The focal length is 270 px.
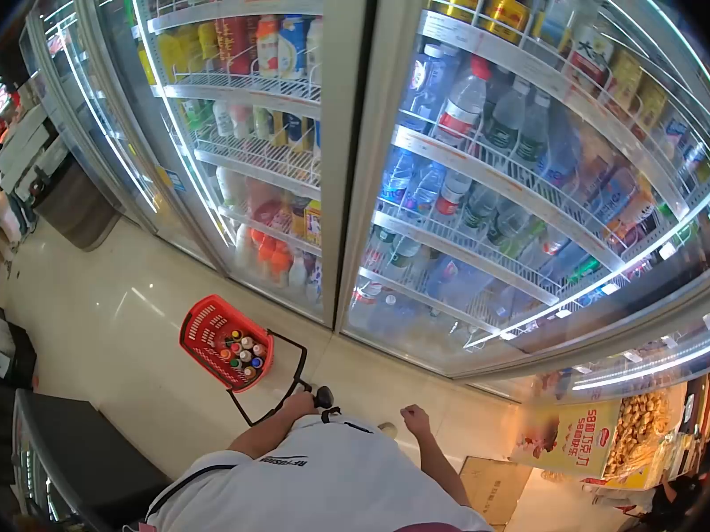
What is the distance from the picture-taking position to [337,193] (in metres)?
0.456

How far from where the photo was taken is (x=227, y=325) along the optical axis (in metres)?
1.382

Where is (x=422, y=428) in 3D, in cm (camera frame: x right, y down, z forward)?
(18.3, 43.3, 62.3)

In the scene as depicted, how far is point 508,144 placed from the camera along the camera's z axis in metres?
0.468

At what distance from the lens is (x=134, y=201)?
1316mm

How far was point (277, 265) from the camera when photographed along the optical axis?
127.7 cm

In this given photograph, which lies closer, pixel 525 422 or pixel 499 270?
pixel 499 270

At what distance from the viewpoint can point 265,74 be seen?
1.792 feet

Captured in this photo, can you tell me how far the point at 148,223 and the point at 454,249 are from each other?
1.839 meters

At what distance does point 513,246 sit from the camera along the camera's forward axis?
61.6cm

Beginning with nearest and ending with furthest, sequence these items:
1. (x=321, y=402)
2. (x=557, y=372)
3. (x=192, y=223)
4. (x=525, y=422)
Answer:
1. (x=321, y=402)
2. (x=192, y=223)
3. (x=557, y=372)
4. (x=525, y=422)

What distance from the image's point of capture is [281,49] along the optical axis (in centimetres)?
49.1

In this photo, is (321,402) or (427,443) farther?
(321,402)

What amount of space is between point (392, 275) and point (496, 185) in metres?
0.635

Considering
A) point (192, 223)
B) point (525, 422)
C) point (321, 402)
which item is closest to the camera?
point (321, 402)

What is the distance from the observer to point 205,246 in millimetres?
1137

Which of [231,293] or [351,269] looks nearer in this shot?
[351,269]

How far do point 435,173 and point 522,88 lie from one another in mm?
303

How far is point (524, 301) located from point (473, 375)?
0.759 metres

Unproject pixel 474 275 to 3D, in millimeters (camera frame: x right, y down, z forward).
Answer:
(433, 32, 922)

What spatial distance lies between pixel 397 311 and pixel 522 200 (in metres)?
0.817

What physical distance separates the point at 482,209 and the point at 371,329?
0.887 meters

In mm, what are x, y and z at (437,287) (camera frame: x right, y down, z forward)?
(312, 80, 1005)
